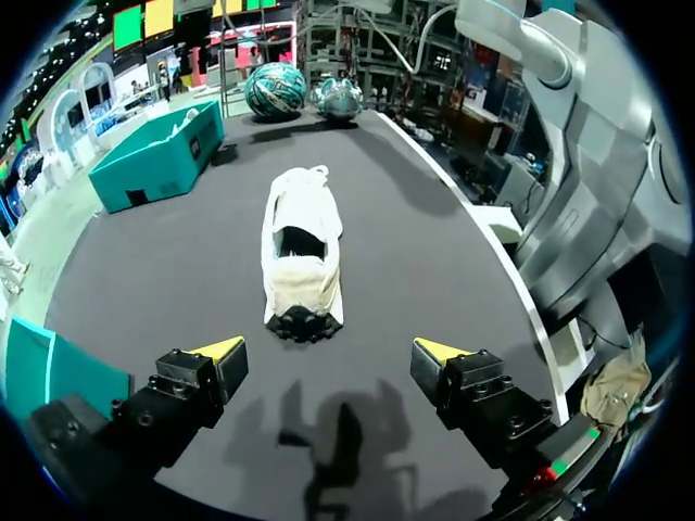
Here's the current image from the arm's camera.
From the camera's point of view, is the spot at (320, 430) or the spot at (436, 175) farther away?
spot at (436, 175)
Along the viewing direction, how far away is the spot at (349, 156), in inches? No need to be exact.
21
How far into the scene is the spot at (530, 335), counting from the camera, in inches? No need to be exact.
10
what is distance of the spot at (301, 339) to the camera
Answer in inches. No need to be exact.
10
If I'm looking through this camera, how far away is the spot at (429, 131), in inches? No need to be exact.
105
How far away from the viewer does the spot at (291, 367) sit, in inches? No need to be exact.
9
